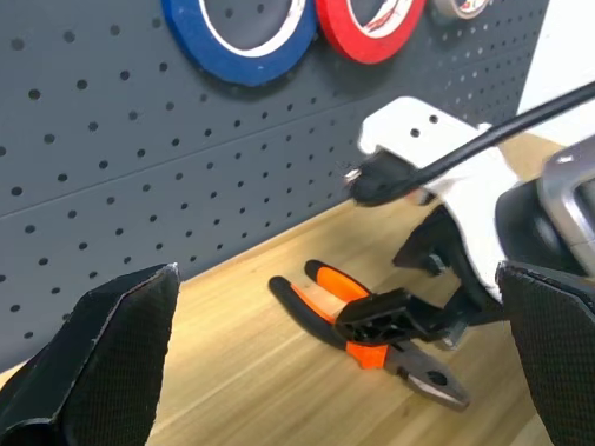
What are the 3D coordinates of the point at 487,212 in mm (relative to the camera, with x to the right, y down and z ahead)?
(81, -5, 197)

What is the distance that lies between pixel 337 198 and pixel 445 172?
261mm

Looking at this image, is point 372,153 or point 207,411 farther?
point 207,411

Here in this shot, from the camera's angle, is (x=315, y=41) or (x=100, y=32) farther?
(x=315, y=41)

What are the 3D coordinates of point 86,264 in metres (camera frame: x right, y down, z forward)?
(-0.139, 0.027, 0.302)

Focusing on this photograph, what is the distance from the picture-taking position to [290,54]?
0.317 meters

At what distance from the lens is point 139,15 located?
25.5 centimetres

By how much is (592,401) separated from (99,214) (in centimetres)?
28.4

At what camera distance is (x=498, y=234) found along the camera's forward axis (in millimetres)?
194

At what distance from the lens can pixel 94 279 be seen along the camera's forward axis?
1.022 feet

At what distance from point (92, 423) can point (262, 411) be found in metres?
0.221

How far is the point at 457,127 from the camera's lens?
0.216 metres

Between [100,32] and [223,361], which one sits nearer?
[100,32]

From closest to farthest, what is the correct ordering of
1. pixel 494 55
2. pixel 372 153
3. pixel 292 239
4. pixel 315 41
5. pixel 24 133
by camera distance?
pixel 372 153 → pixel 24 133 → pixel 315 41 → pixel 292 239 → pixel 494 55

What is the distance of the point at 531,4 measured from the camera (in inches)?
20.72

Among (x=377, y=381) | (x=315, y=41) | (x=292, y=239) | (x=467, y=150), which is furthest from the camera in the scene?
(x=292, y=239)

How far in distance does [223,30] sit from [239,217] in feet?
0.471

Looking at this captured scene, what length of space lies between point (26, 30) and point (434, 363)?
0.938 ft

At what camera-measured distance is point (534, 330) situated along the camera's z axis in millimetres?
86

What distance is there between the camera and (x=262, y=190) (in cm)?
37.7

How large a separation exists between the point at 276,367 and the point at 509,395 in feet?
0.475

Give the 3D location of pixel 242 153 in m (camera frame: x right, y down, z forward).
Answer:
(-0.042, -0.052, 0.346)

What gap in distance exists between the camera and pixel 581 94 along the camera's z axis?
0.549ft
